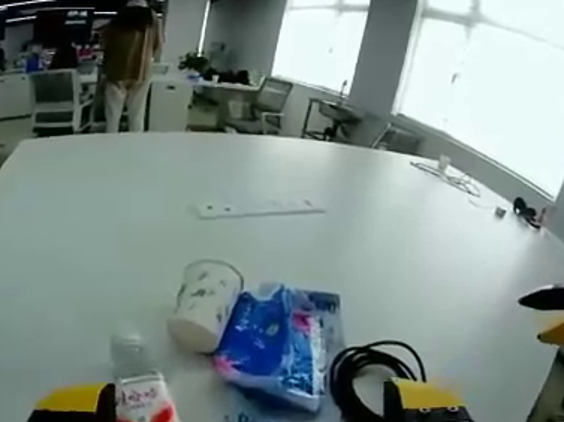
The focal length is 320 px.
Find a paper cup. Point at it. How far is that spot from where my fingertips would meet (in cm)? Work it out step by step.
Where the fingertips would meet: pixel (244, 369), depth ≈ 12.4 cm
Paper cup: pixel (213, 283), depth ≈ 30.8 cm
Ahead = object depth - fingertip depth = 30.8 - 12.4 = 18.4 cm
Right of the fingertips ≈ -3.4 cm
Down from the fingertips ≈ -1.5 cm
Total distance = √(ahead² + right² + down²) = √(18.4² + (-3.4)² + (-1.5)²) = 18.8 cm
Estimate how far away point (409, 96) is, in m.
2.478
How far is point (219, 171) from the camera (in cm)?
74.9
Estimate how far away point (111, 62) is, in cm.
199.6
